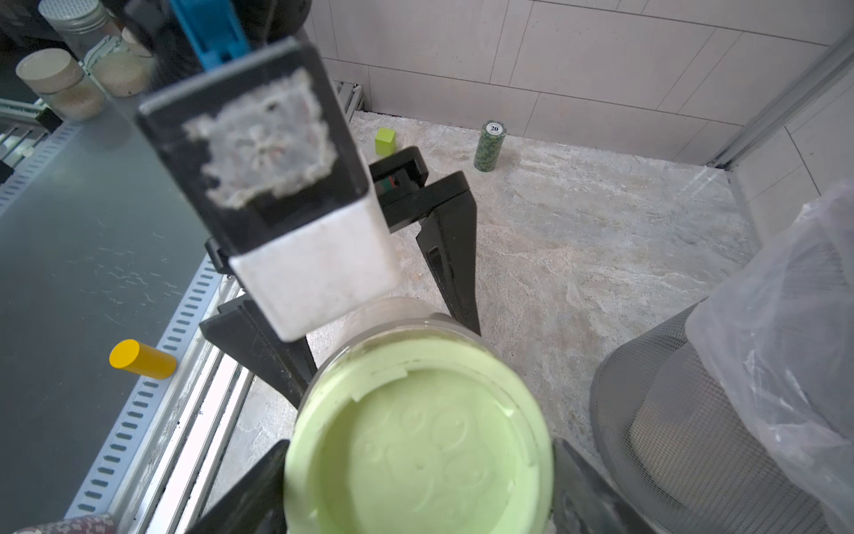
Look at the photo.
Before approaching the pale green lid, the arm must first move 0.1 centimeters right and 0.7 centimeters up.
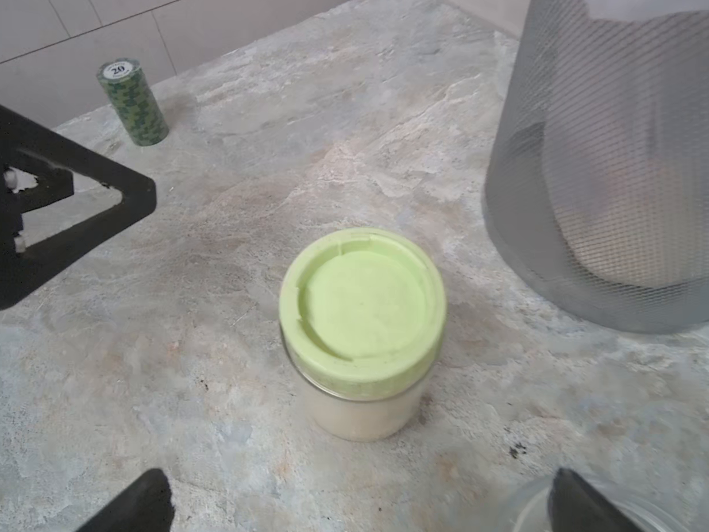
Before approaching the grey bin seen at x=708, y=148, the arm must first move 16.7 centimeters right and 5.3 centimeters up.
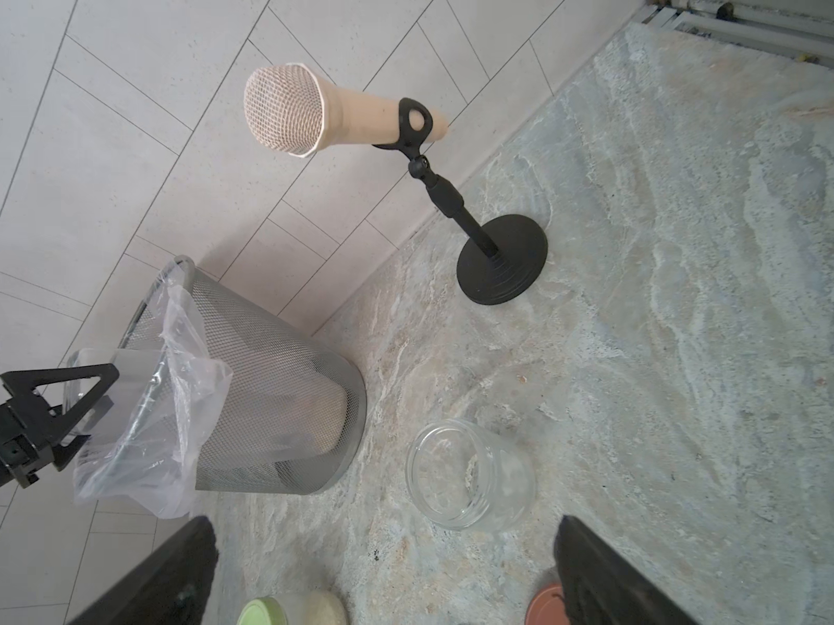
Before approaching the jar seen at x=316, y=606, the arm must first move 7.3 centimeters left and 35.4 centimeters down.
